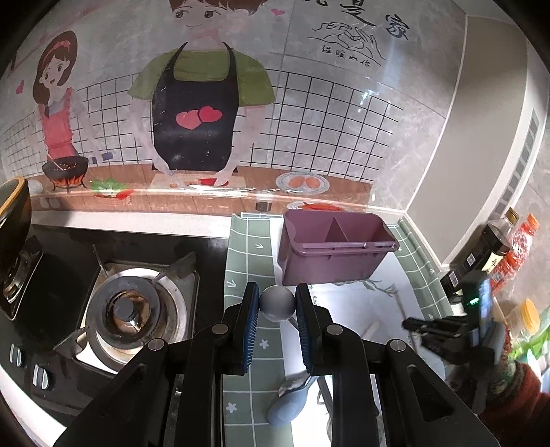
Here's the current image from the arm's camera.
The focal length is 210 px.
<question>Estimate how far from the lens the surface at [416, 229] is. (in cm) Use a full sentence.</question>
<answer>Measured from the camera, the surface at [416, 229] is 46.8 centimeters away.</answer>
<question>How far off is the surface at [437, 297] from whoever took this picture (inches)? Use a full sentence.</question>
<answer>The camera is separated from the surface at [437, 297] by 13.8 inches.</answer>
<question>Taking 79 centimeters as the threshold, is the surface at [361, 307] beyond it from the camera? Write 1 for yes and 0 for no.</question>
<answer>0</answer>
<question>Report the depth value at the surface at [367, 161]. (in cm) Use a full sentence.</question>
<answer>The camera sees the surface at [367, 161] at a depth of 41.3 centimeters.</answer>
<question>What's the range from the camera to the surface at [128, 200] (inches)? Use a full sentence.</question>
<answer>The camera is separated from the surface at [128, 200] by 15.8 inches.</answer>
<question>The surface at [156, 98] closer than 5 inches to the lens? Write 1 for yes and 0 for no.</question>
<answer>0</answer>
